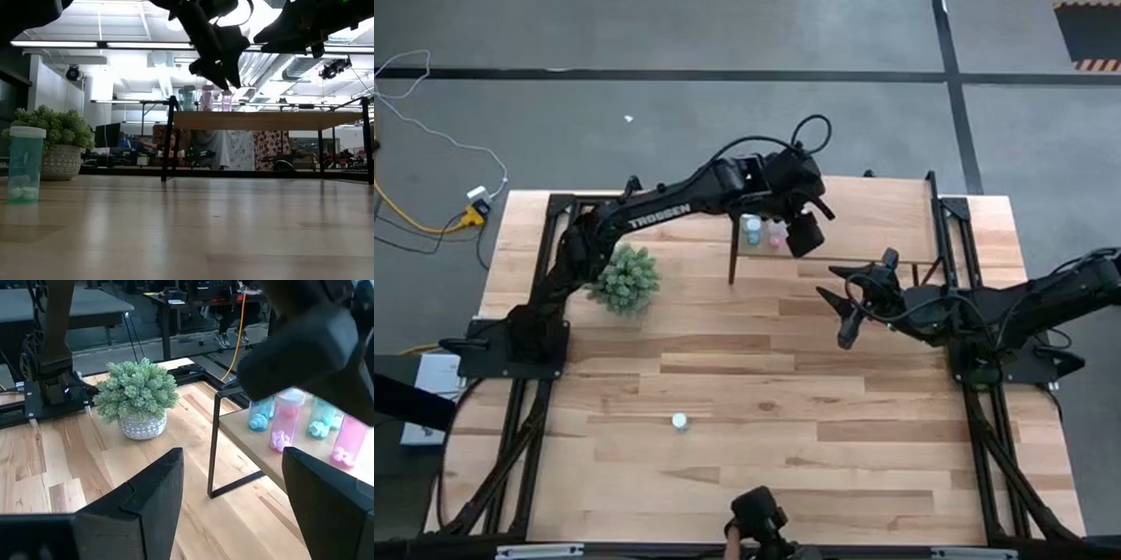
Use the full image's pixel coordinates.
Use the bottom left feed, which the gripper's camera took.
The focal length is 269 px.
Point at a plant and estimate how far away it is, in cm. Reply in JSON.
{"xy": [134, 391], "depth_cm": 43.8}
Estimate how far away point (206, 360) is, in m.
3.176
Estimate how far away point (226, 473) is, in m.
0.445
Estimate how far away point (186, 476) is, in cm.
43.7
